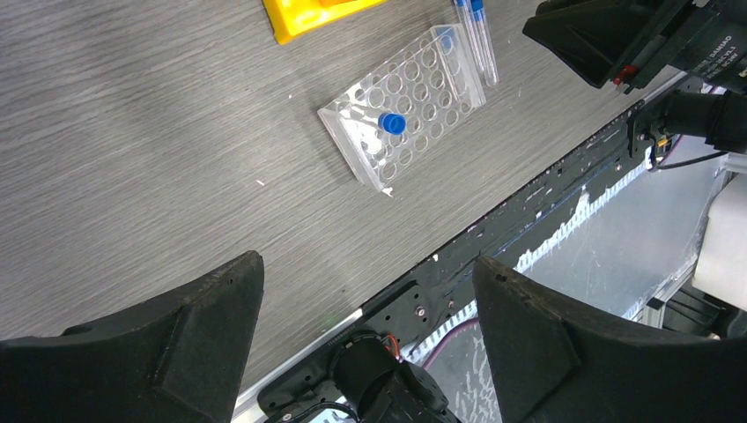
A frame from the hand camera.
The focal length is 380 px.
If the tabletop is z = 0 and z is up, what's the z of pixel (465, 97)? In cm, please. 3 centimetres
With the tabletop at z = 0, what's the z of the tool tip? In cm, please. 17 centimetres
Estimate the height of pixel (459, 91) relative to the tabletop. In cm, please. 3 centimetres
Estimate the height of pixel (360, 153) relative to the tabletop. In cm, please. 3 centimetres
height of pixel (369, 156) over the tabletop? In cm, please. 3 centimetres
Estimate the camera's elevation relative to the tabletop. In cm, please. 29 centimetres
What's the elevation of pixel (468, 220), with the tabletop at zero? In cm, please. 0 centimetres
